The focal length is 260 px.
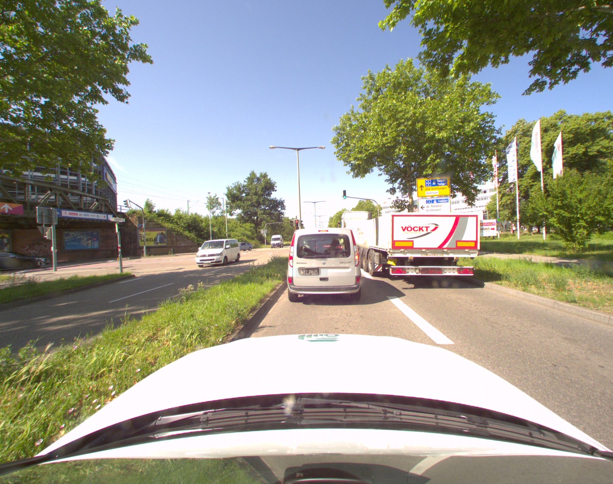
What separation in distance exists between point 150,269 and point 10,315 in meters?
12.5

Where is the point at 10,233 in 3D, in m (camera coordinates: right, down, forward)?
(-36.47, -1.12, 32.71)

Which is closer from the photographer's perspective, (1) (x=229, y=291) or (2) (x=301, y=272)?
(2) (x=301, y=272)

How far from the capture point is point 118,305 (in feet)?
23.1

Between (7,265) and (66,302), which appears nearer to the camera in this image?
(66,302)

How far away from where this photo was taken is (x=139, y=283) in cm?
1168

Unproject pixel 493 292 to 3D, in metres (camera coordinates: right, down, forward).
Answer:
(4.99, 1.31, 6.68)

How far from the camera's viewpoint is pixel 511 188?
4927 centimetres

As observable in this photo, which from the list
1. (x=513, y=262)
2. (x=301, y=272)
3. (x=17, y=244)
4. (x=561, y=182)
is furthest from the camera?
(x=17, y=244)

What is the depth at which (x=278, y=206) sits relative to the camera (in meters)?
75.0

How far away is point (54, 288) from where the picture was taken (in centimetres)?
975

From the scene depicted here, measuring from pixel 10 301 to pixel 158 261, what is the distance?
20.0 m

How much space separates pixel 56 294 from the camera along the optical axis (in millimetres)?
9348

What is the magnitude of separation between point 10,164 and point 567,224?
2849 centimetres

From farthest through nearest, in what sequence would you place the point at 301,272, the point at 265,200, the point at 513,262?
the point at 265,200 > the point at 513,262 > the point at 301,272

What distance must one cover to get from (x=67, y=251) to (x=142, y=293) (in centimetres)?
3754

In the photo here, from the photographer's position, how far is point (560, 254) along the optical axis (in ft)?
44.6

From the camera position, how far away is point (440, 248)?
6979 mm

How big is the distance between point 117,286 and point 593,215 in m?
24.8

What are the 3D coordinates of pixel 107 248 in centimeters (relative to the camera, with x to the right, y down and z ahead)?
(-2852, 89, 3770)

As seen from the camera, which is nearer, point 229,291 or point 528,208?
point 229,291

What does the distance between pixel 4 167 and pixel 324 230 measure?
14982 mm

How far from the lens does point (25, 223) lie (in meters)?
33.8
